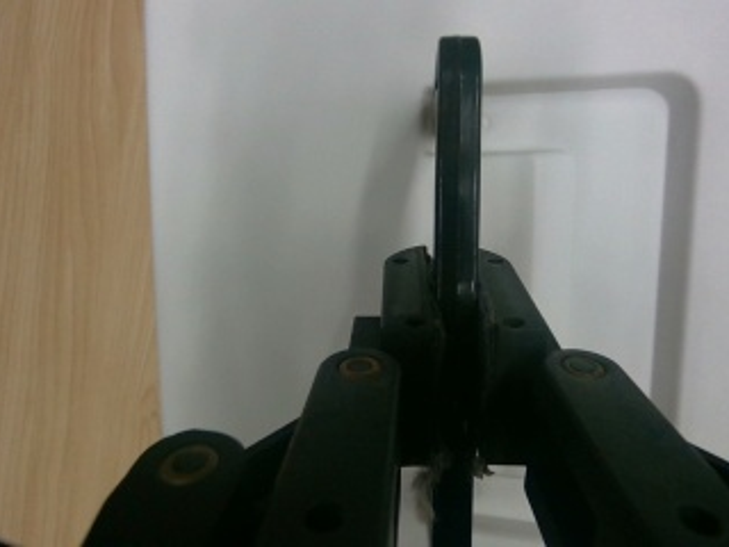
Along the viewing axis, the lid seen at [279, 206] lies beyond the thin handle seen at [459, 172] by 23.9 centimeters.
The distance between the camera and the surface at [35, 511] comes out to 40.3 centimeters.
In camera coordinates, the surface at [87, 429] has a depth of 38.3 centimeters.
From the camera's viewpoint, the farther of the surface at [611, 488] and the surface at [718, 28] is the surface at [718, 28].
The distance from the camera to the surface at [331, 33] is 31.0 centimeters.
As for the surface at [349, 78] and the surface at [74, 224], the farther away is the surface at [74, 224].
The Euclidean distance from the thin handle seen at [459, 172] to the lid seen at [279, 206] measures 25.1 centimeters.
